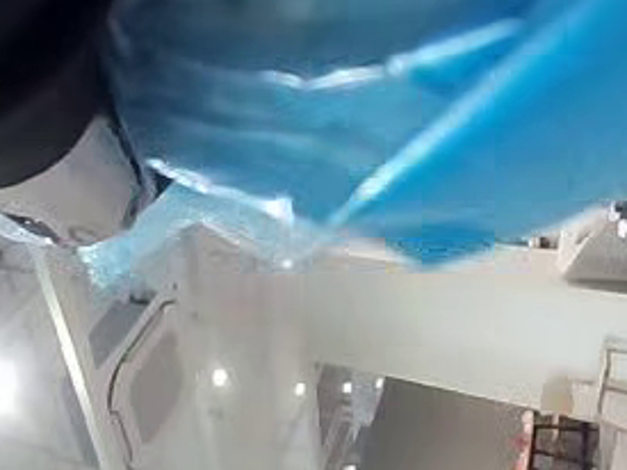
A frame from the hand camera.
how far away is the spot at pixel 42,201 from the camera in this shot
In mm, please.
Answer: Roughly 82 millimetres
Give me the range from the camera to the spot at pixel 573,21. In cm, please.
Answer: Roughly 7.2 centimetres
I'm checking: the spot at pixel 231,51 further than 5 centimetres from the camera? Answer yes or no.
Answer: Yes
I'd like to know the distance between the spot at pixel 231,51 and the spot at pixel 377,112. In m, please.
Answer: Roughly 0.018 metres
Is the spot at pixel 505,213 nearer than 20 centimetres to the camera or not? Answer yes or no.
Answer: Yes
